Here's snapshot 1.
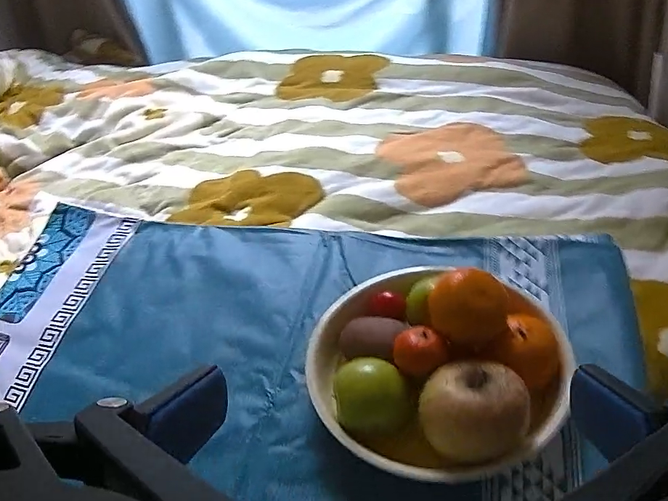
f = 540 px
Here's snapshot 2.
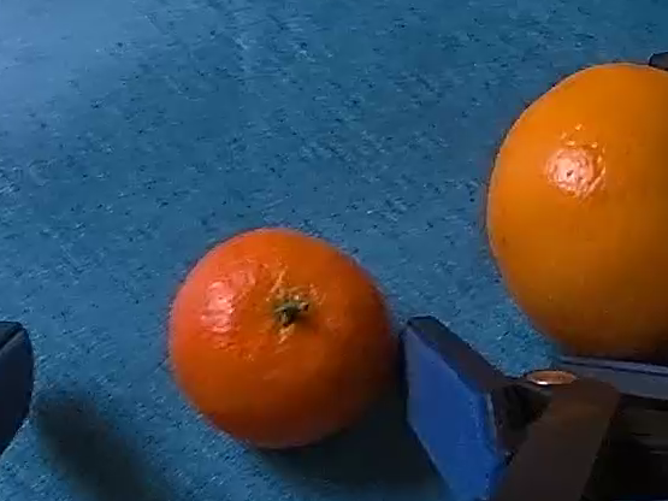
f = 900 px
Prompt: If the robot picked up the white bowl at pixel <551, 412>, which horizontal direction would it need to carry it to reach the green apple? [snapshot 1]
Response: left

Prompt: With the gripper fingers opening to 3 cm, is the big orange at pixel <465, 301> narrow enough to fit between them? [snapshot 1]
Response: no

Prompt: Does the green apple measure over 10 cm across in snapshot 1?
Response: no

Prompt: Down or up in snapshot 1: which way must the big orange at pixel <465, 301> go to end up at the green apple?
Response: down

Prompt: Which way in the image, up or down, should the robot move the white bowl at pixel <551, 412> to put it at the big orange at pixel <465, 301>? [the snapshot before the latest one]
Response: up

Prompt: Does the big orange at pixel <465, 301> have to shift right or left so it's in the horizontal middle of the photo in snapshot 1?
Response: left

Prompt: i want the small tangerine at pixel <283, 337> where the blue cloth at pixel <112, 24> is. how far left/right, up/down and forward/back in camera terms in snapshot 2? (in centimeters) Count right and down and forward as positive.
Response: -3.5, -5.8, 6.3

